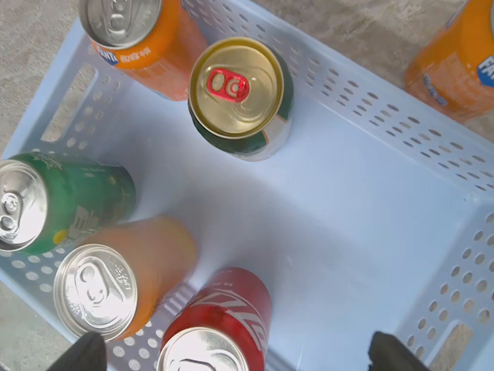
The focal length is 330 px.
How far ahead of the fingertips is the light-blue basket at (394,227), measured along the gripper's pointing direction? 15.8 cm
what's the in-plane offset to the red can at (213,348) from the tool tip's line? left by 1.4 cm; down by 8.3 cm
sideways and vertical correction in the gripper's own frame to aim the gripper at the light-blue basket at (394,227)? right by 12.9 cm; down by 8.1 cm
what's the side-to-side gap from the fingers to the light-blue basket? right by 12.9 cm
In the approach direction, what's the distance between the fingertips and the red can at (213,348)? 5.7 cm
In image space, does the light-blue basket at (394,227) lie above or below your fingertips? above
